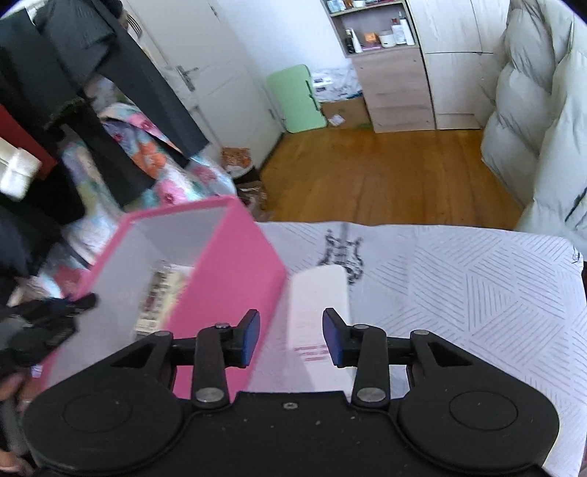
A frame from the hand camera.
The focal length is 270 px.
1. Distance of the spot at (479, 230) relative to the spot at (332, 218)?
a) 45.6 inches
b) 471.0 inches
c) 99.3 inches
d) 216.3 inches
a) 45.6 inches
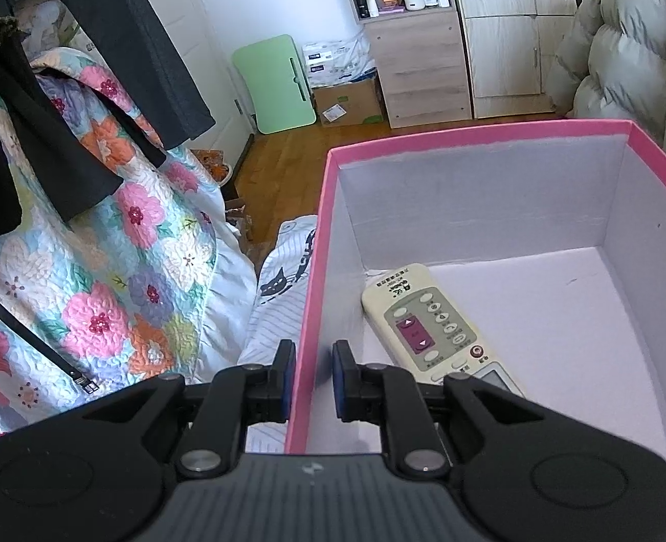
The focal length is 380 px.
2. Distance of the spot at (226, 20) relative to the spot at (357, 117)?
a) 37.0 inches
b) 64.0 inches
a) 37.0 inches
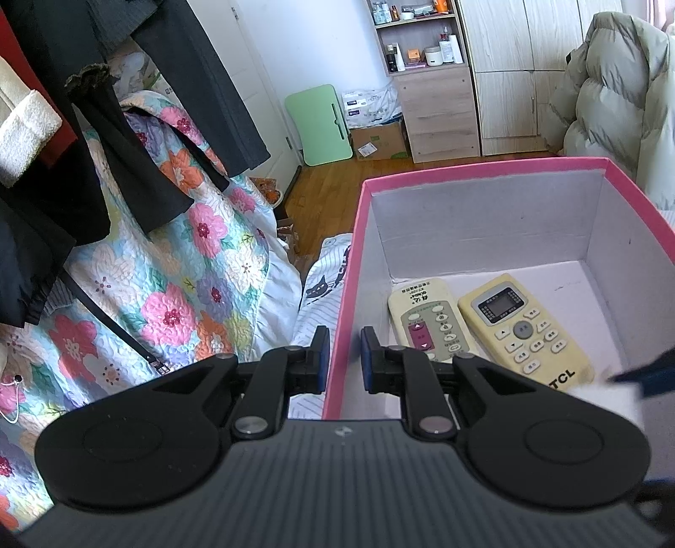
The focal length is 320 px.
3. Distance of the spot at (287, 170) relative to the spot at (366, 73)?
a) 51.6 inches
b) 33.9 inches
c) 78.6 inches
b) 33.9 inches
